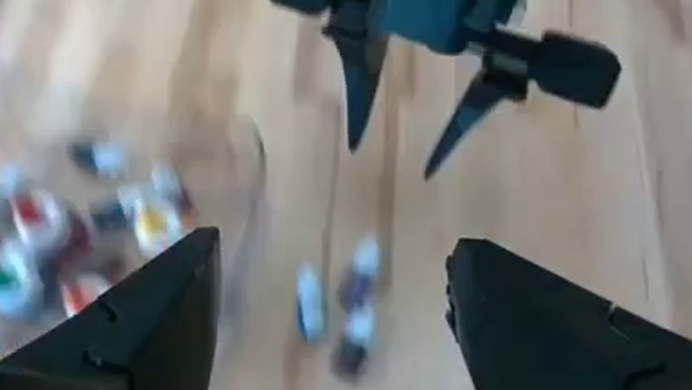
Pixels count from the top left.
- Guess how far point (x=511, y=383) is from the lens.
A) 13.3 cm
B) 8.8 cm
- B
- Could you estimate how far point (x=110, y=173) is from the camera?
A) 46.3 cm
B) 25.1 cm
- A
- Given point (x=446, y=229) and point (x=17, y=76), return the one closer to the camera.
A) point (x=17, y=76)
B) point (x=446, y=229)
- B
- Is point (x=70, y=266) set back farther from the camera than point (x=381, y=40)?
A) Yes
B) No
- A
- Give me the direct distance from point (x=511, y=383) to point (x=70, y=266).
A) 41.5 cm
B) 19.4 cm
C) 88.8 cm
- A
